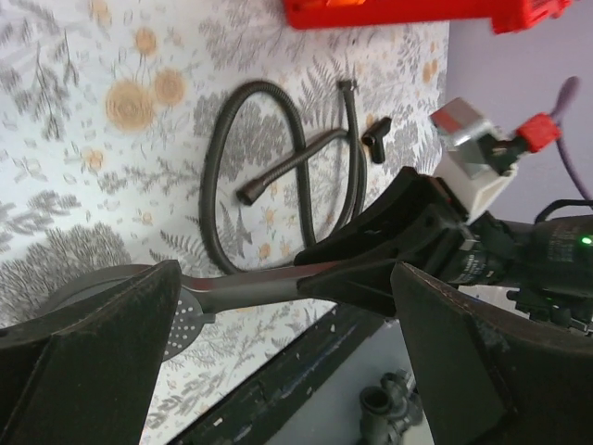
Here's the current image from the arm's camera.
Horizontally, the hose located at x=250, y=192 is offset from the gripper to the left.
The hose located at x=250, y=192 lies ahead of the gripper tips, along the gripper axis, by 19.1 centimetres.
